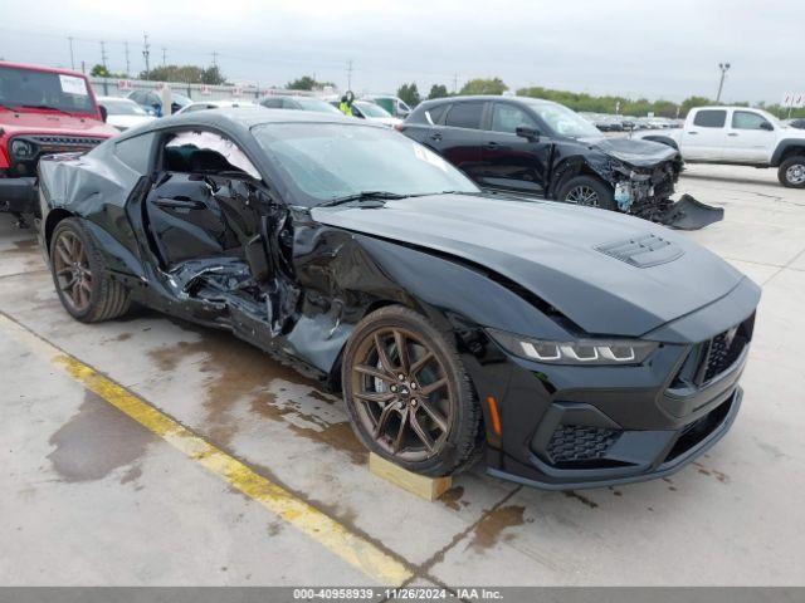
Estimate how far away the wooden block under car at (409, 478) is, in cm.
255.5
